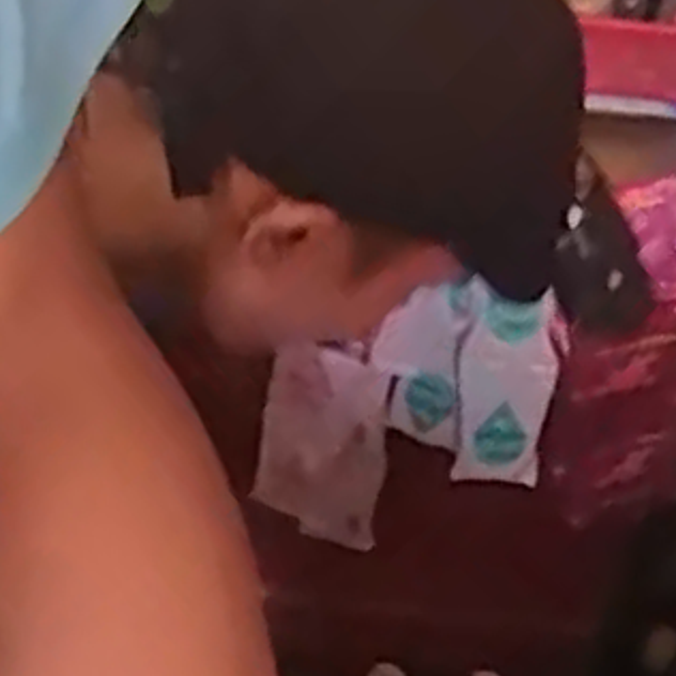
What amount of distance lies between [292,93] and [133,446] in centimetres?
49.1

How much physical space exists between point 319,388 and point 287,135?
24.7cm

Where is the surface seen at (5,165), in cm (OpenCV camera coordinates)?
(-7.7, -4.0, 32.0)

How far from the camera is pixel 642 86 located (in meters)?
0.91

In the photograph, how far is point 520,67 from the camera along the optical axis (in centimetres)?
71.2

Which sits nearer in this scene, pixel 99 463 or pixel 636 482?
pixel 99 463

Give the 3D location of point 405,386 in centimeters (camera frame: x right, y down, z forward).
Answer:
(5.1, 3.6, 103.1)

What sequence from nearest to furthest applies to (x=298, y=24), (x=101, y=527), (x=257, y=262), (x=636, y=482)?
(x=101, y=527)
(x=257, y=262)
(x=298, y=24)
(x=636, y=482)

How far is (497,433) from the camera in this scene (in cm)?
100.6

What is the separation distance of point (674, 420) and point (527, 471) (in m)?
0.12

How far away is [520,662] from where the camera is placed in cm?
134.6

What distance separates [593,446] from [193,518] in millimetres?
670

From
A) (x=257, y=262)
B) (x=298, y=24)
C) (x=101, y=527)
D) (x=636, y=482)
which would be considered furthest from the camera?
(x=636, y=482)

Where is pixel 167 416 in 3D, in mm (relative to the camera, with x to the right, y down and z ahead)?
(-46, 21, 374)

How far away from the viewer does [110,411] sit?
0.36 metres

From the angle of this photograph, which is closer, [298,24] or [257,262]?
[257,262]

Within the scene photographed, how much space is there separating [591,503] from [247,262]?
0.58m

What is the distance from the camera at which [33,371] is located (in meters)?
0.36

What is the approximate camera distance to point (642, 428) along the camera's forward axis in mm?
997

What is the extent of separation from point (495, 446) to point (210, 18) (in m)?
0.37

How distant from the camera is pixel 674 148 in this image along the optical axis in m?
0.92

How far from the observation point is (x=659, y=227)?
923 millimetres

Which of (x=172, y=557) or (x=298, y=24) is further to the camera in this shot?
(x=298, y=24)
